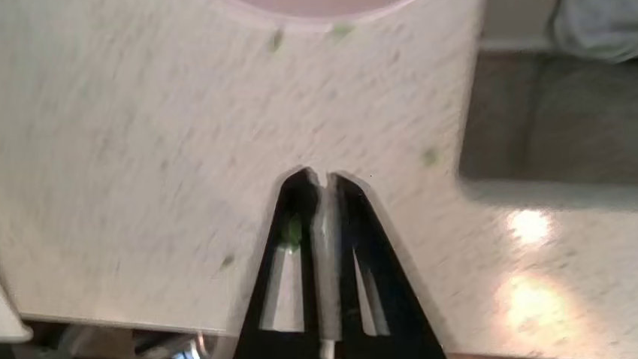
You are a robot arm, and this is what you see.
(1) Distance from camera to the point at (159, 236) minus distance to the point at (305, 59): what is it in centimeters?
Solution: About 5.1 cm
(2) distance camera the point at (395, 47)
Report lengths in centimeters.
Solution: About 21.7 cm
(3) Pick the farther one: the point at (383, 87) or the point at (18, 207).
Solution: The point at (18, 207)
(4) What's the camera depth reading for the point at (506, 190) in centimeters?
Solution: About 23.9 cm
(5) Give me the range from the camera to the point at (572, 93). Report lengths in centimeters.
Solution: About 32.8 cm
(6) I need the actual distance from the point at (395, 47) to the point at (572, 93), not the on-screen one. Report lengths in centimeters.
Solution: About 17.1 cm
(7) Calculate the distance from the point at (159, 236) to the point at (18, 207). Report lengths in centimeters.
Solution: About 8.8 cm
